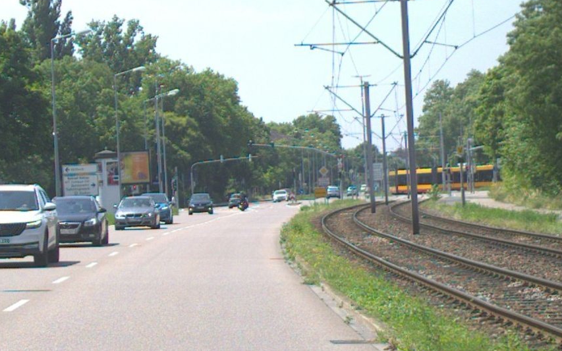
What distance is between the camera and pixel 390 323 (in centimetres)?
2469

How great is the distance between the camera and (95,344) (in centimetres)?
2173

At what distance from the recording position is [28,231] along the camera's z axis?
4779cm

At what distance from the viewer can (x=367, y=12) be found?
69.6 m

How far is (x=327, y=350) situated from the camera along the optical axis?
21.0 metres

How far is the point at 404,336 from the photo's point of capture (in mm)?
22535

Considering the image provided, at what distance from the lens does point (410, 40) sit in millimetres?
69627

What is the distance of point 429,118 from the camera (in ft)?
228
